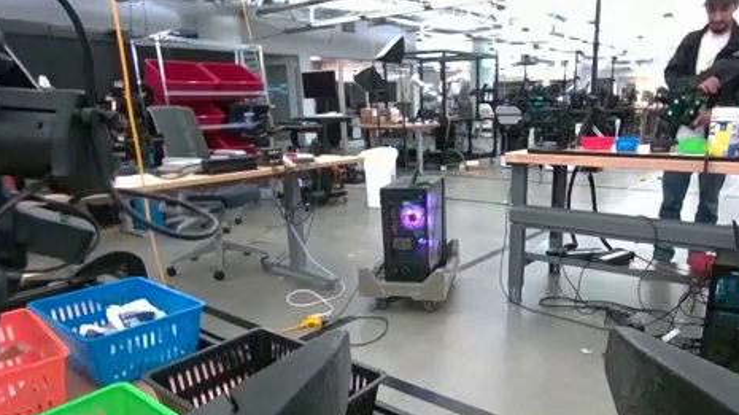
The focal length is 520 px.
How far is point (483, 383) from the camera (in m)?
1.84
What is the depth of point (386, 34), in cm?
487.2
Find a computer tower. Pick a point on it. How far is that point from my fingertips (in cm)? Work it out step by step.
Where the fingertips would meet: at (477, 347), depth ≈ 10.9 cm
Computer tower: at (415, 194), depth ≈ 249.8 cm
Ahead = object depth - fingertip depth = 249.8 - 10.9 = 238.9 cm
Right of the fingertips ≈ -6.9 cm
Down from the fingertips ≈ -33.3 cm
Total distance = sqrt(ahead^2 + right^2 + down^2) = sqrt(238.9^2 + (-6.9)^2 + (-33.3)^2) = 241.3 cm
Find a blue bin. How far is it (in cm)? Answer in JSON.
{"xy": [118, 355], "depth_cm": 47.3}
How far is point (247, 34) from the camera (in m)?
4.57
